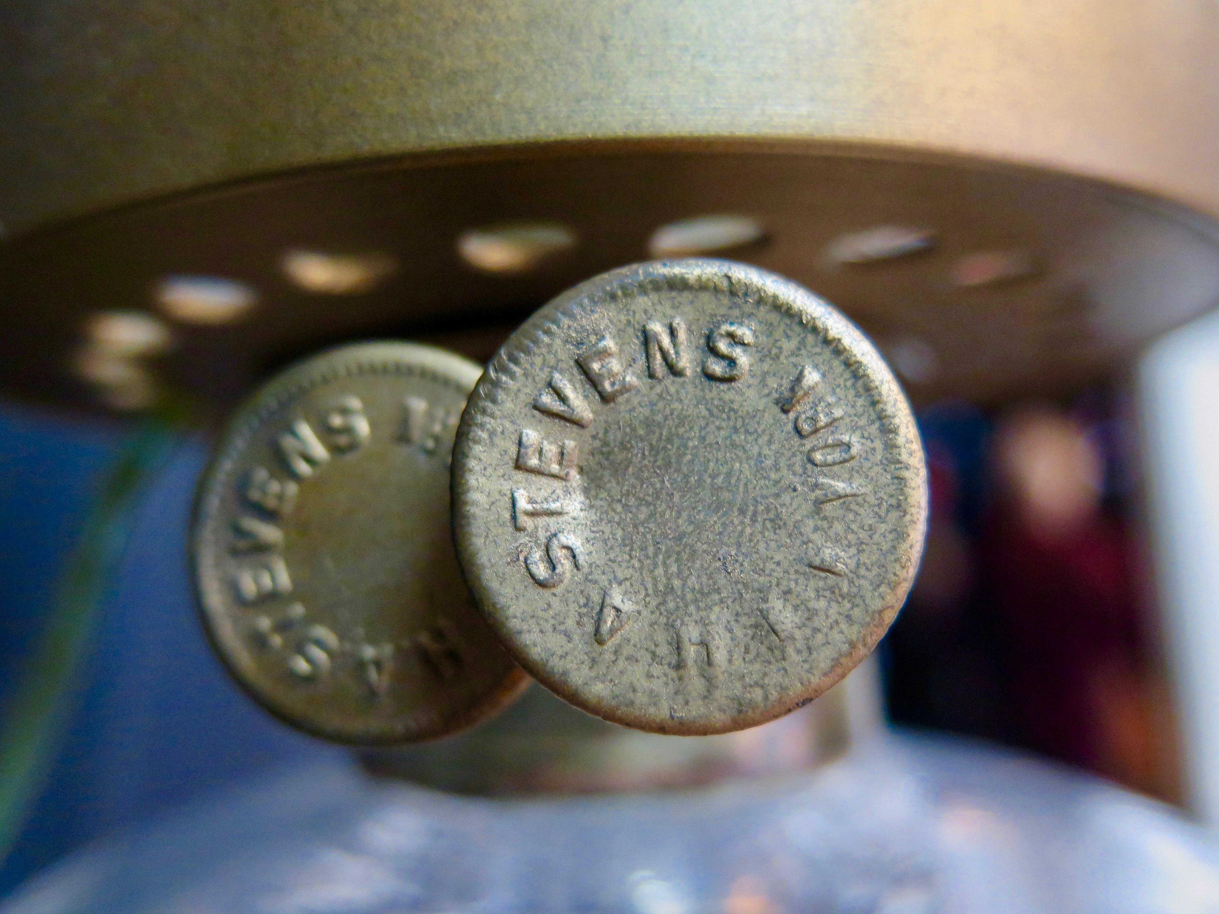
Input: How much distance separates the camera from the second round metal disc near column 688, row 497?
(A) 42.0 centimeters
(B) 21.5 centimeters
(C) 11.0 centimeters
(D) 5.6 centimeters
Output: D
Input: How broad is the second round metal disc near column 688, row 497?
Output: 1.7 centimeters
